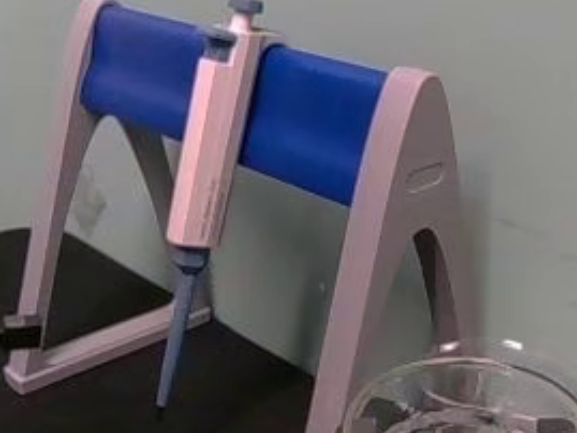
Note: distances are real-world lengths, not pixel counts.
**Checking: how far is pixel column 176, row 88 from pixel column 419, row 172?**
Roughly 0.180 m in a straight line.

**Which is nearer in depth, pixel column 442, row 193 or pixel column 110, row 269?**
Pixel column 442, row 193 sits closer.

**camera to pixel column 423, row 200 distance pls**
Approximately 0.415 m.

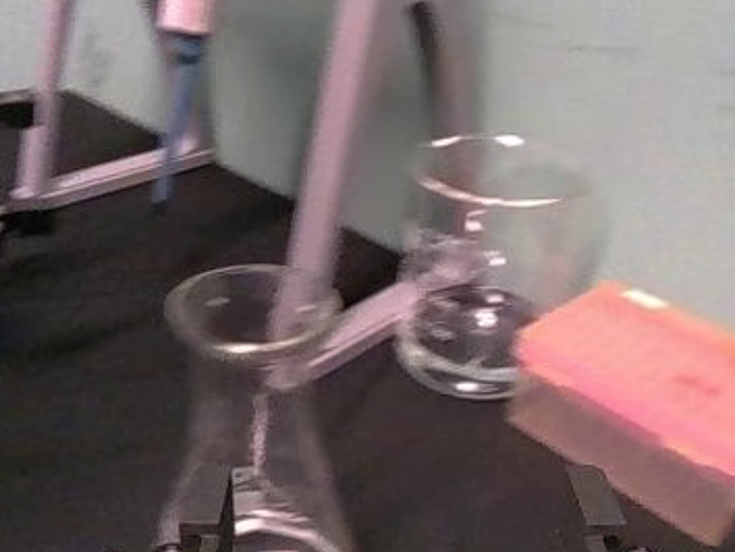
**Checking: how far is pixel column 246, row 440 from pixel column 532, row 384?**
Roughly 0.201 m in a straight line.

**Which is nearer in depth, pixel column 179, row 382 or pixel column 252, row 378?**
Pixel column 252, row 378 sits closer.

**camera to pixel column 100, row 405 distance pls**
Approximately 0.412 m.

